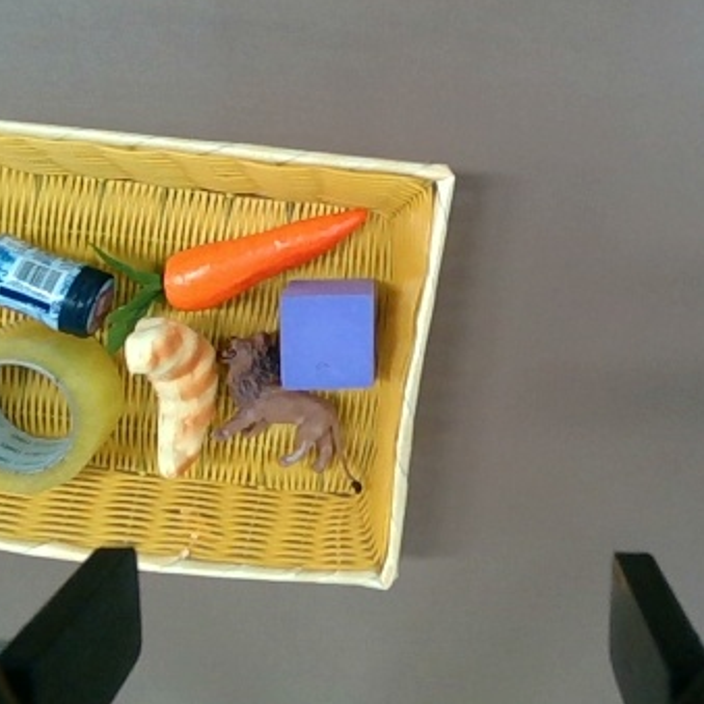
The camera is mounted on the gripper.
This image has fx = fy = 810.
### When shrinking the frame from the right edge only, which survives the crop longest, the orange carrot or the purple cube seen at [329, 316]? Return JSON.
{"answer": "the orange carrot"}

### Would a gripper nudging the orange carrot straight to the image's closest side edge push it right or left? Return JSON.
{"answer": "left"}

